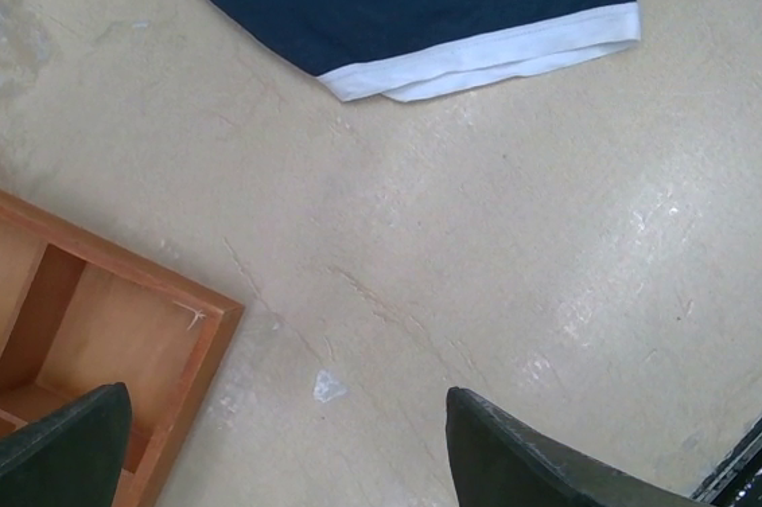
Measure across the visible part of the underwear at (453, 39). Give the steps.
Actual size: about 18.7 cm
Edge pixels: (257, 39), (638, 39)
Size in the image = 638 - 257 = 381 px
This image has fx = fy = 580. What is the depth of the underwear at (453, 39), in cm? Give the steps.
Distance = focal length * actual size / size in the image = 580 * 18.7 / 381 = 28.5 cm
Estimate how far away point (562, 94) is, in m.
0.292
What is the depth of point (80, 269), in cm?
30.6
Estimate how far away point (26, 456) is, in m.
0.095
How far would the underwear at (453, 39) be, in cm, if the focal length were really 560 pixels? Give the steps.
Distance = focal length * actual size / size in the image = 560 * 18.7 / 381 = 27.5 cm
